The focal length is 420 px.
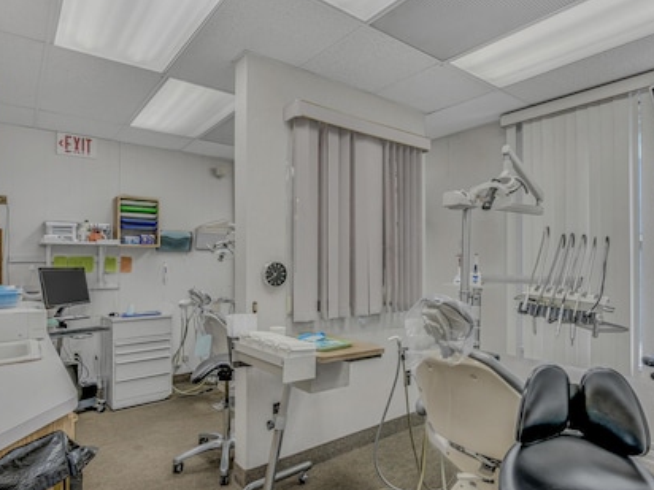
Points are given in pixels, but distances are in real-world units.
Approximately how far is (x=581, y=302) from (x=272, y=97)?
2.52 meters

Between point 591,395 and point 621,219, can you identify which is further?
point 621,219

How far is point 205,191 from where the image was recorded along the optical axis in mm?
5297

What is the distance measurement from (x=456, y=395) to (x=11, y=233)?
4.45 metres

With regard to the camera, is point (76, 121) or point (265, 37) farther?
point (76, 121)

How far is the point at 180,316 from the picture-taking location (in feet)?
16.2

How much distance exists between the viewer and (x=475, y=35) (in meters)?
2.56

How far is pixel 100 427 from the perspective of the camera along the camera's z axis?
3.51m

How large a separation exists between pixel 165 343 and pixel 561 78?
13.8ft

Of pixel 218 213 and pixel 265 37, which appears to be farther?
pixel 218 213

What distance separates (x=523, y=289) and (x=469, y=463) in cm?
226

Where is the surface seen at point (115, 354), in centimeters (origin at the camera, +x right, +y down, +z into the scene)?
(-200, 105, 397)

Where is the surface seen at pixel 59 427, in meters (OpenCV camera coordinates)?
(-0.88, 0.61, 1.38)

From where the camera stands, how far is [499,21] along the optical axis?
2.42 meters

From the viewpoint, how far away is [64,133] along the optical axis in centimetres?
448

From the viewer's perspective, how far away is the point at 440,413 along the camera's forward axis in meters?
1.68

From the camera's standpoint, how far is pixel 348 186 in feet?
9.99

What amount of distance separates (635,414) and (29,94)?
4372 millimetres

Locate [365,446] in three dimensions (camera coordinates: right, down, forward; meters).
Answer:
(0.31, 1.57, 3.09)

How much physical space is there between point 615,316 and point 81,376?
4.91m

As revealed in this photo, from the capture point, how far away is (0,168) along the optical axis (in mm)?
4174

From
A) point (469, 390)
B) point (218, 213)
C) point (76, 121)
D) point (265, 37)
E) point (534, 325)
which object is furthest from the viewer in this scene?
point (218, 213)

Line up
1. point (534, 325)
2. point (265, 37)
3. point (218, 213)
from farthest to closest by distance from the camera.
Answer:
point (218, 213) > point (534, 325) > point (265, 37)
